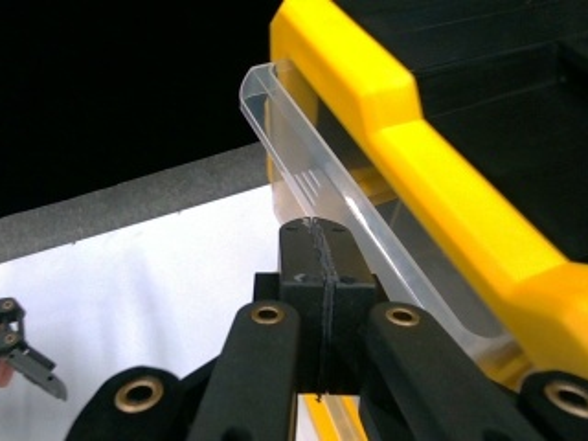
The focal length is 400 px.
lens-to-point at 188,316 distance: 39.7 centimetres
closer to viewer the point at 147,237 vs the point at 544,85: The point at 544,85
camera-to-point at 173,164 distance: 120.7 centimetres
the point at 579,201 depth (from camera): 9.4 centimetres
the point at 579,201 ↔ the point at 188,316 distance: 36.3 centimetres
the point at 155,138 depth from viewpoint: 108.5 centimetres
